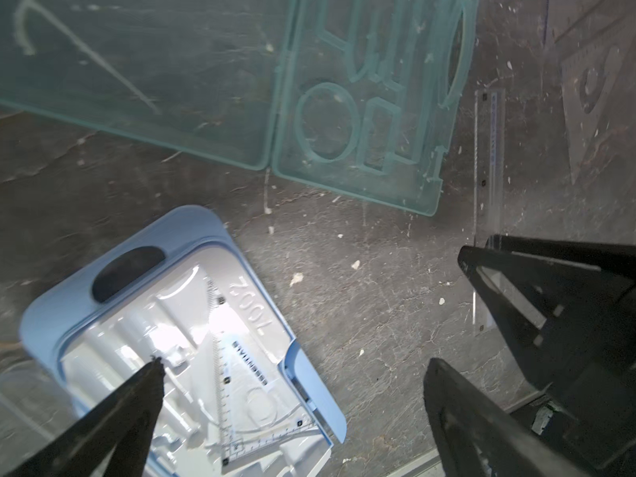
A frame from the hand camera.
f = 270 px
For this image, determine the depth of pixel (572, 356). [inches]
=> 5.2 in
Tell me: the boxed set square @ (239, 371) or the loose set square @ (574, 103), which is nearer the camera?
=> the boxed set square
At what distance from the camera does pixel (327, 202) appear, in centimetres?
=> 19.2 cm
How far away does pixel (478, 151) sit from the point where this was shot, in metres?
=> 0.266 m
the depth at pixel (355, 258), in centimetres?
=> 21.3 cm
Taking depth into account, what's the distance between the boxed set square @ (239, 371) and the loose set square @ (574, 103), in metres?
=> 0.452 m
